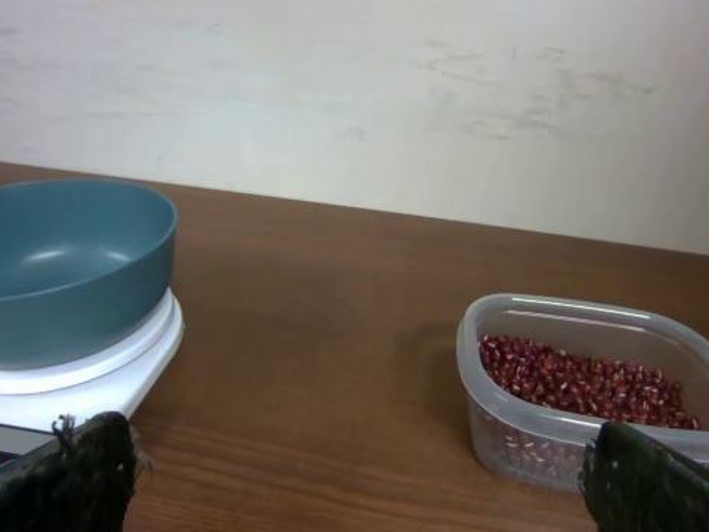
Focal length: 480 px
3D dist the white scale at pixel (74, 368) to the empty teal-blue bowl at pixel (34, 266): 125mm
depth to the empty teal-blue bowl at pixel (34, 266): 370mm
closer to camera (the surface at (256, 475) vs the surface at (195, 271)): The surface at (256, 475)
